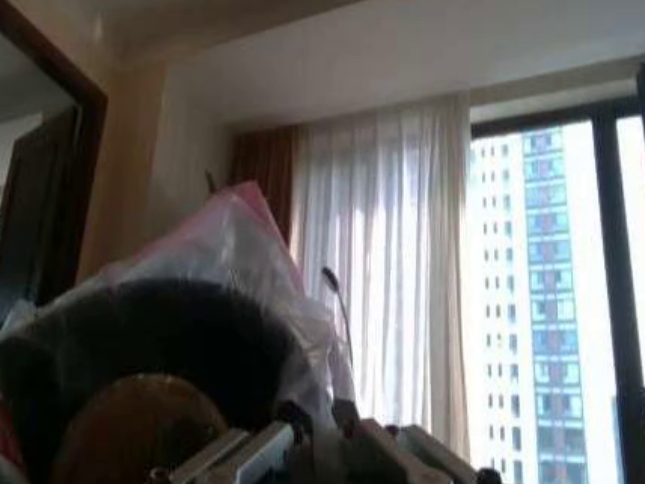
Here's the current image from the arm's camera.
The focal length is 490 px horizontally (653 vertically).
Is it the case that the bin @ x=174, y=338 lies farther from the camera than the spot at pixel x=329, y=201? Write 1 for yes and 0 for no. 0
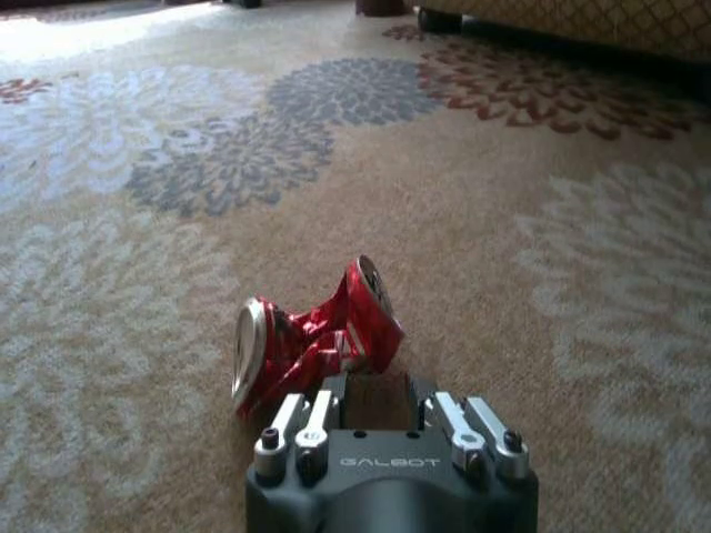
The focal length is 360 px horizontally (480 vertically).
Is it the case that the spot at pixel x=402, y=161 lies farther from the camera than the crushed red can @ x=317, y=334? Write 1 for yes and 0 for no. 1
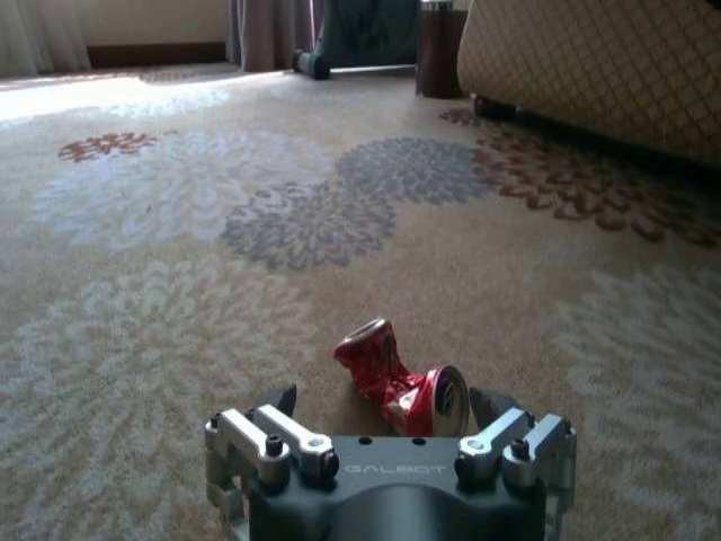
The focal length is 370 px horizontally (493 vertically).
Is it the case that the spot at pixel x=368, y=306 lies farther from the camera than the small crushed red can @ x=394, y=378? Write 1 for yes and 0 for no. 1
